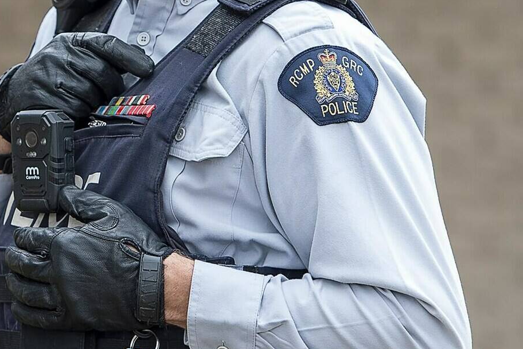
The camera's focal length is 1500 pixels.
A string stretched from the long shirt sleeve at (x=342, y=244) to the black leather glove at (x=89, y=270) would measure 0.25 m.
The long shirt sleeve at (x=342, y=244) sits 1.44 m from the camera.
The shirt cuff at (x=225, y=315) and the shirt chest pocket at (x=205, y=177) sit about 0.15 m from each other.
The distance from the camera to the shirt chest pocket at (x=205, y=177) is 1.53 m.
